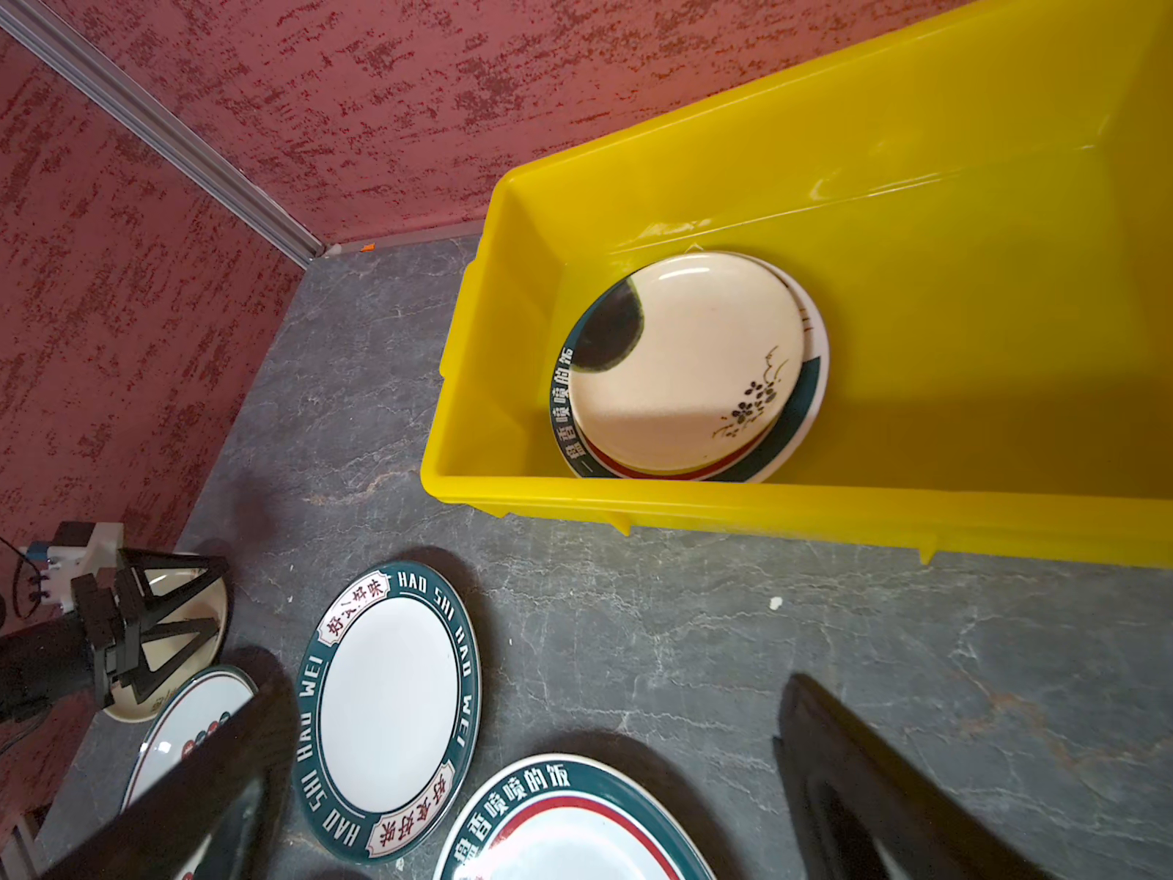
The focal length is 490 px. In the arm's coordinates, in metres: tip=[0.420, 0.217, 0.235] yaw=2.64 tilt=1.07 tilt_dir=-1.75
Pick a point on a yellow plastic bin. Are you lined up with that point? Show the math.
Yellow plastic bin: at (825, 518)
Going straight down, the gripper lands at: (741, 729)
Gap right in the image: about 0.061 m
Gap up in the image: about 0.065 m
Image right, in the arm's axes = (cos(yaw), sin(yaw)) = (cos(2.64), sin(2.64)) = (-0.877, 0.481)
Image up, in the arm's axes = (-sin(yaw), cos(yaw)) = (-0.481, -0.877)
Move = gap right * image right + gap up * image up = 0.061 * (-0.877, 0.481) + 0.065 * (-0.481, -0.877) = (-0.085, -0.028) m
Target = tip + move = (0.420, 0.217) + (-0.085, -0.028) = (0.335, 0.189) m
Distance to move = sqrt((-0.085)^2 + (-0.028)^2) = 0.089 m
Lined up (within 0.02 m)? 0.089 >= 0.02, so no
